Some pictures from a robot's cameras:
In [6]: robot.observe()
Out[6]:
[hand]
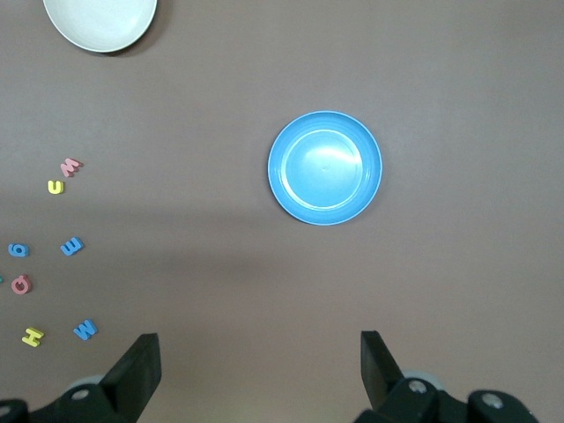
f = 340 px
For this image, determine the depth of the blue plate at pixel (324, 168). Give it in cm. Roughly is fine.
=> 61
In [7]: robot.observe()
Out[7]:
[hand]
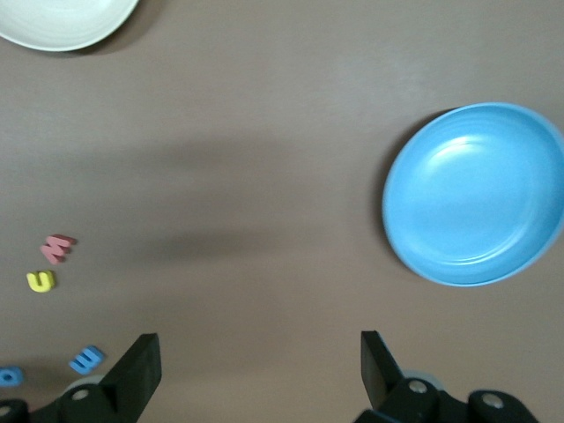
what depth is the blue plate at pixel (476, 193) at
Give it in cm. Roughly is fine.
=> 38
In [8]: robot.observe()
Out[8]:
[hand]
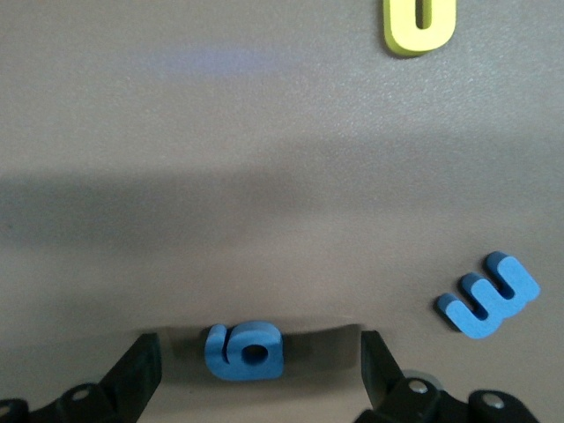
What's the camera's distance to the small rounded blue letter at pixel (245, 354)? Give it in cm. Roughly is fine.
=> 15
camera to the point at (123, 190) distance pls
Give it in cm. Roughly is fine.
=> 14
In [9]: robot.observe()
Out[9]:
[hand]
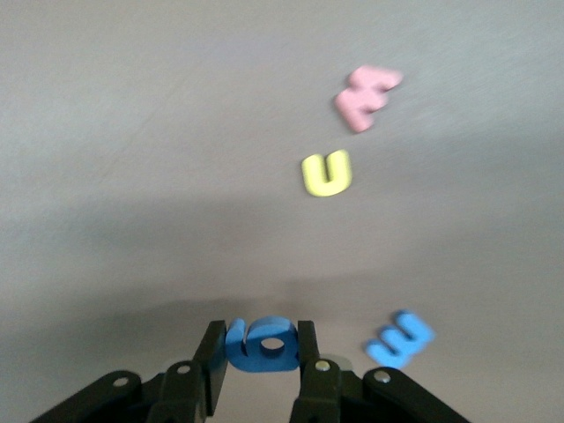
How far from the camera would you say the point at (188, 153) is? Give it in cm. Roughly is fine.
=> 20
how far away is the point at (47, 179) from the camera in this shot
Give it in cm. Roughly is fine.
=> 21
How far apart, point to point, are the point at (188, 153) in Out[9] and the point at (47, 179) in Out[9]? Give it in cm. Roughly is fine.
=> 9
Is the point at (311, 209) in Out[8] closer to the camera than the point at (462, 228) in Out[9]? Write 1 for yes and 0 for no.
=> 1
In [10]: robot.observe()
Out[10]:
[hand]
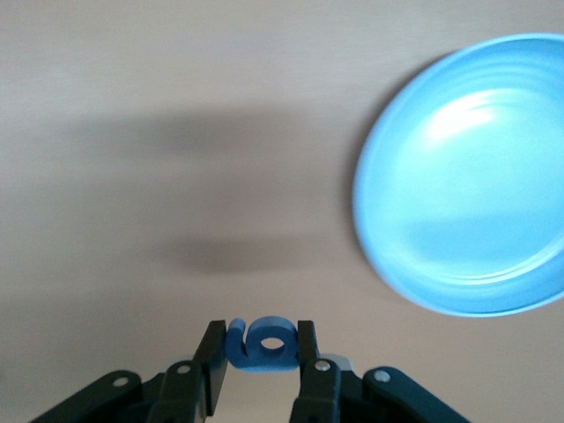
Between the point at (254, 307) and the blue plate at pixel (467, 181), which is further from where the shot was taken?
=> point at (254, 307)
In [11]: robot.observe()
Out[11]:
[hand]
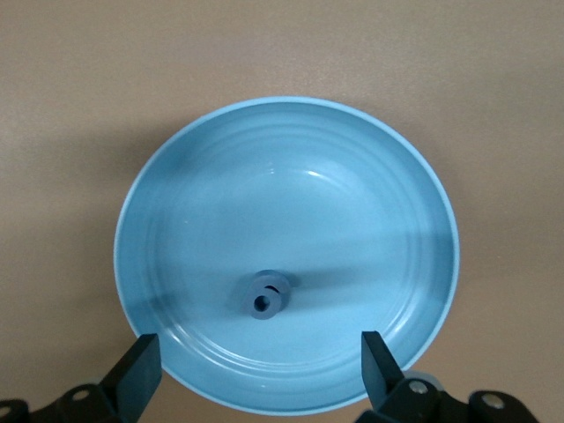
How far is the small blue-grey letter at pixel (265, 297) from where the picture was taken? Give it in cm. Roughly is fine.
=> 22
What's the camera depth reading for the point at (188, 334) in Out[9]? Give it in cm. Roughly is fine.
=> 22
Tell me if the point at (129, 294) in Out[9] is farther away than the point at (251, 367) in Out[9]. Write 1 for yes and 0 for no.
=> 1
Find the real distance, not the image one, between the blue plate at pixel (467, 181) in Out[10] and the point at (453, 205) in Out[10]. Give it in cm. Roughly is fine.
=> 2
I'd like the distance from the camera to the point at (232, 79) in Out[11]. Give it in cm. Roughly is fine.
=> 19
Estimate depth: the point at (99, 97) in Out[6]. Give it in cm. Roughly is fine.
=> 61
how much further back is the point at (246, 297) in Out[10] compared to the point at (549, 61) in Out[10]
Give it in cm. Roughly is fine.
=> 8
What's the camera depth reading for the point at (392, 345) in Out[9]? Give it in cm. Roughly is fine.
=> 21
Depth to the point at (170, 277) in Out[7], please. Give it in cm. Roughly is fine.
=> 40
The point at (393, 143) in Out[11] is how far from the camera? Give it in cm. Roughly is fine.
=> 18
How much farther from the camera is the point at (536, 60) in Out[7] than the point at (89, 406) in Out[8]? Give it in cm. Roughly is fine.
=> 25
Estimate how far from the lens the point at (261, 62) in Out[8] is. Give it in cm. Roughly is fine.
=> 13
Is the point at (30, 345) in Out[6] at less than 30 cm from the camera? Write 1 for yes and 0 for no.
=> 0
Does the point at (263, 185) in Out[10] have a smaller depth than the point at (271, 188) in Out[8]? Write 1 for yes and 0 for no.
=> 0
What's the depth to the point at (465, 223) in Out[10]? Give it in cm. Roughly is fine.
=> 26
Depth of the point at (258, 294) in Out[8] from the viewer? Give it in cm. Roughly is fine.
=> 15
